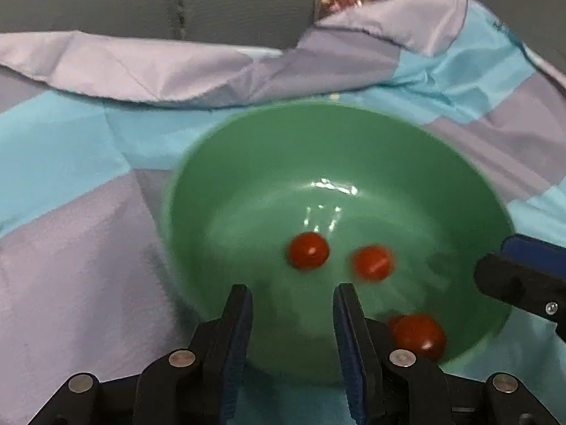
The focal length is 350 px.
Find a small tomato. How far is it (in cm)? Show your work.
Location: (308, 250)
Opposite edges: (288, 261), (327, 242)
Size in pixels = √((327 − 288)² + (261 − 242)²) = 43 px
Physical size ≈ 3.0 cm
Depth = focal length × physical size / size in pixels = 350 × 3.0 / 43 = 24.4 cm
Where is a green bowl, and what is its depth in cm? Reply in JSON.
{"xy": [242, 156], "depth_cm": 24.0}
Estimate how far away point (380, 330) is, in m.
0.090
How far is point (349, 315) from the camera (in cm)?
9.8
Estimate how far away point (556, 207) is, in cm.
34.5
